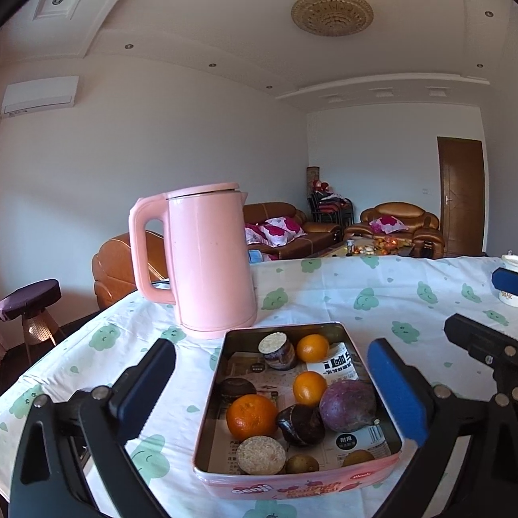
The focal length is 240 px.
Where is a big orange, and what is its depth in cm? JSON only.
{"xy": [313, 348], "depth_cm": 28.0}
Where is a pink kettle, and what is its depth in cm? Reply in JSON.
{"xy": [212, 295], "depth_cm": 35.4}
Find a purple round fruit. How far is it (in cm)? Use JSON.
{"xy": [349, 403], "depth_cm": 16.8}
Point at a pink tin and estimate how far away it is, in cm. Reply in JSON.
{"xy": [214, 466], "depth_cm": 15.4}
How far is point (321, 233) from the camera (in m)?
3.40
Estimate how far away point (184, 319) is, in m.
0.37
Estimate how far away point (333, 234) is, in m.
3.49
